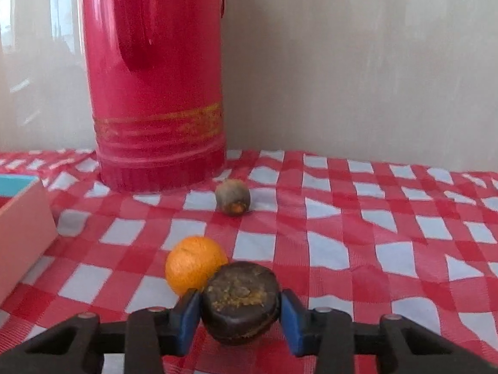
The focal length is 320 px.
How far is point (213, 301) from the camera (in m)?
0.127
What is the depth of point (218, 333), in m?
0.123
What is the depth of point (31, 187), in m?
0.207
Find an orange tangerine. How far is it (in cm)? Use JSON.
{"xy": [194, 261], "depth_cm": 17.7}
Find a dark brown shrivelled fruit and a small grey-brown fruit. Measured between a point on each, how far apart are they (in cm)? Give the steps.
Dark brown shrivelled fruit: at (240, 301), depth: about 12.5 cm
Small grey-brown fruit: at (232, 197), depth: about 26.3 cm
Gap in the image plane: about 5.2 cm
Depth gap = 26.3 - 12.5 = 13.8 cm
Total distance = sqrt(gap in the image plane^2 + depth gap^2) = sqrt(5.2^2 + 13.8^2) = 14.7 cm
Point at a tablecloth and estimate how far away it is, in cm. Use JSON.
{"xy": [397, 246], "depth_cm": 22.4}
